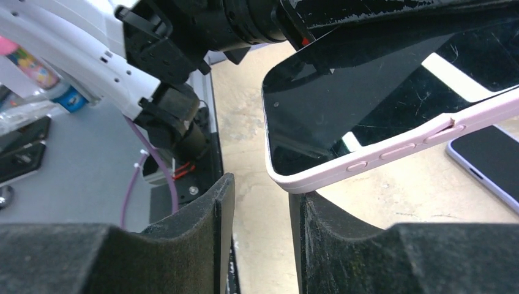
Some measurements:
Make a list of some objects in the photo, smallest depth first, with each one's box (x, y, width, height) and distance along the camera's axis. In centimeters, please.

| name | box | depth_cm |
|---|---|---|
| black smartphone | [446, 126, 73, 88] | 34.0 |
| black smartphone | [0, 142, 46, 42] | 57.4 |
| plastic bottle | [0, 36, 88, 77] | 60.4 |
| black smartphone | [0, 116, 51, 40] | 62.8 |

